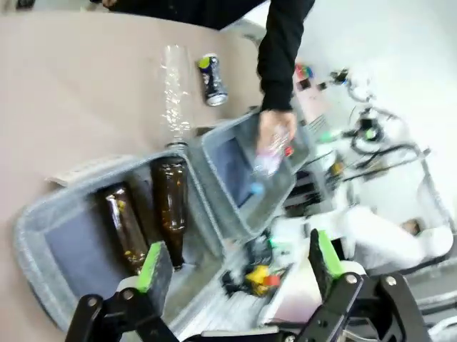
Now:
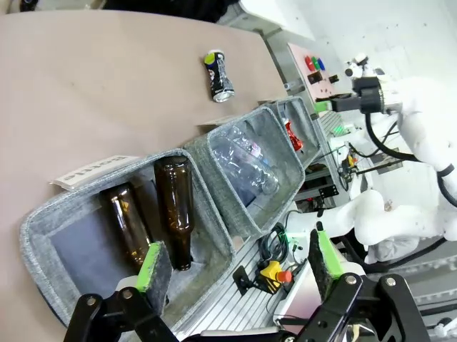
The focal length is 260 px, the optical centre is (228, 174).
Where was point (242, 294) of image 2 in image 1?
[228, 298]
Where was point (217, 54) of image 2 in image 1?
[211, 58]
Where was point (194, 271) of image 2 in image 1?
[185, 273]
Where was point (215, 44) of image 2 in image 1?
[210, 48]
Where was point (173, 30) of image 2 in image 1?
[170, 32]
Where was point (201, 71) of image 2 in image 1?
[196, 75]
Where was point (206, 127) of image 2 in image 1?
[200, 130]
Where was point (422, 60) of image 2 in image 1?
[411, 71]
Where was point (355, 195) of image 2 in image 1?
[341, 202]
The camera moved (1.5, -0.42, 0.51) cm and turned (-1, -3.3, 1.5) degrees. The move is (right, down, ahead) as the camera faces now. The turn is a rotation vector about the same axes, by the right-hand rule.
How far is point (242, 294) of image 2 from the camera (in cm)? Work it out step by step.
Same point in image 1: (228, 298)
Lens distortion: too large to triangulate
Depth: about 73.9 cm
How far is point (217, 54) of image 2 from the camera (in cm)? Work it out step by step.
Same point in image 1: (211, 58)
Lens distortion: too large to triangulate
Depth: about 61.0 cm
